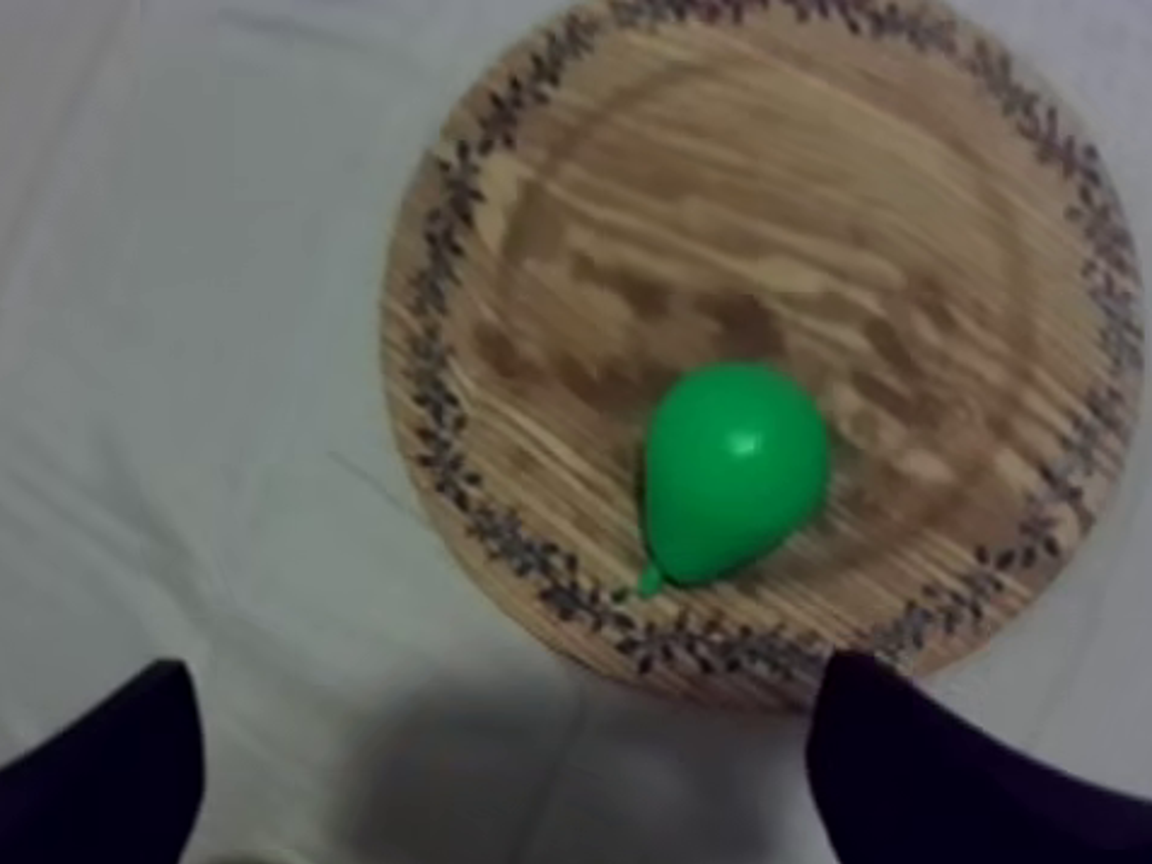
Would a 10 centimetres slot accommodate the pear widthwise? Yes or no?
yes
